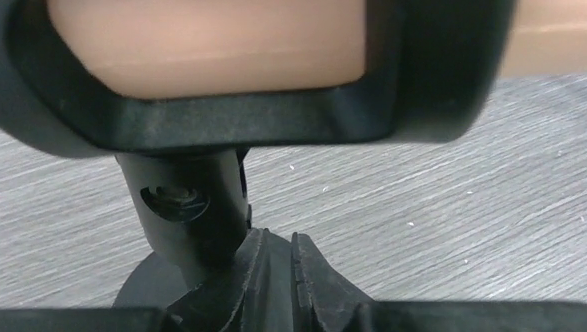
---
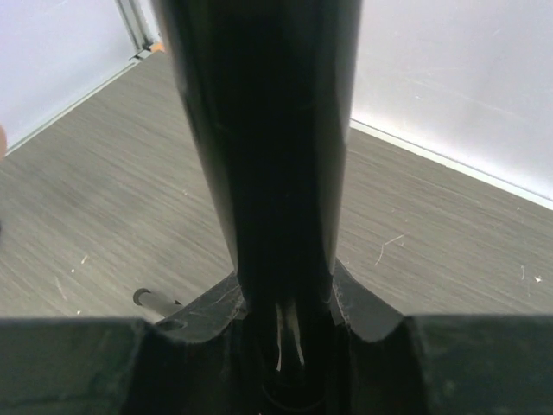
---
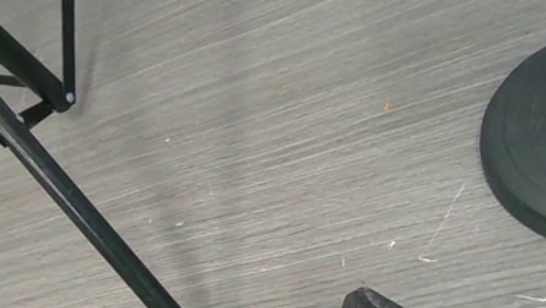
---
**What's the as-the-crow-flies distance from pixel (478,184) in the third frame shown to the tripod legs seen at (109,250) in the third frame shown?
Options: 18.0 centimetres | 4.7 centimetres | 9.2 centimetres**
18.0 centimetres

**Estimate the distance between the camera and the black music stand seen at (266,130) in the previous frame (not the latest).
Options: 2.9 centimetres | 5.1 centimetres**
5.1 centimetres

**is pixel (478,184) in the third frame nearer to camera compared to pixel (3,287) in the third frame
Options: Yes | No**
Yes

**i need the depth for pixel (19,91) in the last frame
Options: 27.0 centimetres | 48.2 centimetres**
48.2 centimetres

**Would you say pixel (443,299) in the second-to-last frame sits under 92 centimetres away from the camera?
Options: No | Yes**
Yes

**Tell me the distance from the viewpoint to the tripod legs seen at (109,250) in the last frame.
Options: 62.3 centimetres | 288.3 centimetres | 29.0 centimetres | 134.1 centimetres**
29.0 centimetres

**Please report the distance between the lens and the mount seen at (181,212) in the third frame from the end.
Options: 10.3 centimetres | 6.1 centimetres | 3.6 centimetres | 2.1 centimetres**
10.3 centimetres

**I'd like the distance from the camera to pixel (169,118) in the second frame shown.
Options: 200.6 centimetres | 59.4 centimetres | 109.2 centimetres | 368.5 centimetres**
59.4 centimetres

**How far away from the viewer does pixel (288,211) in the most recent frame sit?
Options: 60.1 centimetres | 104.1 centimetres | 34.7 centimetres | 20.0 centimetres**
34.7 centimetres

